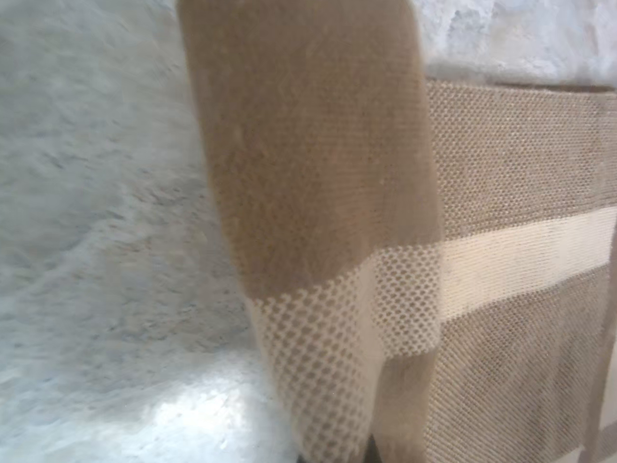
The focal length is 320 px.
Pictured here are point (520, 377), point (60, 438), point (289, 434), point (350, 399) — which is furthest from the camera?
point (520, 377)

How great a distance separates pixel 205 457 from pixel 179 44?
0.120 metres

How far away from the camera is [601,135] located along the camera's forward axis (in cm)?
15.5

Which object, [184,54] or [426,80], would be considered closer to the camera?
[184,54]

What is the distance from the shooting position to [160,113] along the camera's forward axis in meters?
0.092

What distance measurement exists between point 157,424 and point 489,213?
14.3cm

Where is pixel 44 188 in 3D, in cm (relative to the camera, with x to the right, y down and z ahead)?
(-6.4, -1.0, 8.7)

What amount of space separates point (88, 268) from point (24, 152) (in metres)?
0.030

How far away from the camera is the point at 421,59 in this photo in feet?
0.373

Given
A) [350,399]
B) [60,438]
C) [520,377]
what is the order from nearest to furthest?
[350,399] < [60,438] < [520,377]

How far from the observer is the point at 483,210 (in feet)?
0.430

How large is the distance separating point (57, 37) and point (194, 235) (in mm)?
54

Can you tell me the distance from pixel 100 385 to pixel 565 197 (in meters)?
0.204

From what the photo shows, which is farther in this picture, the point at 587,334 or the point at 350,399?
the point at 587,334

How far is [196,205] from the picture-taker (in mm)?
99

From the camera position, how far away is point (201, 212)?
99mm

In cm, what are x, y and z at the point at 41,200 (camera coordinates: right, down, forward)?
(-6.5, -0.7, 8.7)

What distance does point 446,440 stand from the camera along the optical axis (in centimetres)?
14.5

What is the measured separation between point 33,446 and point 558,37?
24.0cm

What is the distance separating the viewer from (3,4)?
7.9 centimetres

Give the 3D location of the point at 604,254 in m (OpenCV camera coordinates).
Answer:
(0.173, 0.012, 0.171)

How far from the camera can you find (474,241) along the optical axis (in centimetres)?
13.1

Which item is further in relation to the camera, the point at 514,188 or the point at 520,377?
the point at 520,377
